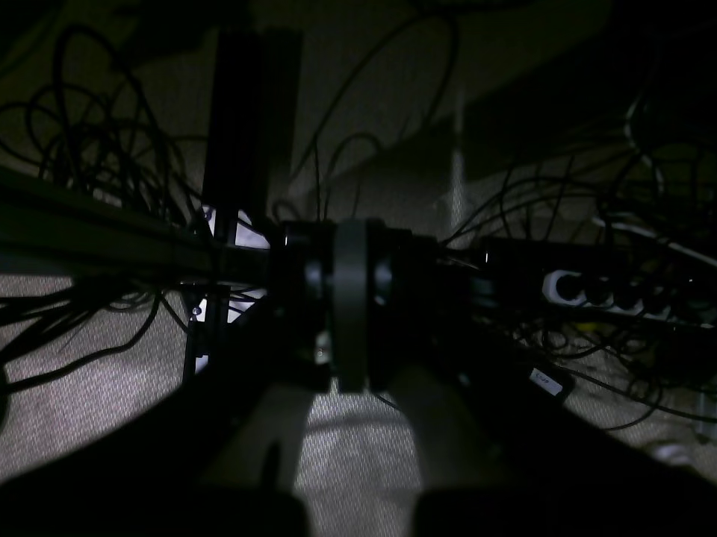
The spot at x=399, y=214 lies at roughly 0.615 m from the camera.
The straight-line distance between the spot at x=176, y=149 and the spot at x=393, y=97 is 0.328 m.
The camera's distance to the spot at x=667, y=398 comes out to 0.569 m.
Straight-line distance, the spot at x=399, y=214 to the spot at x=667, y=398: 0.479 m.
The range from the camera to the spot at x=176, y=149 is 0.613 m.
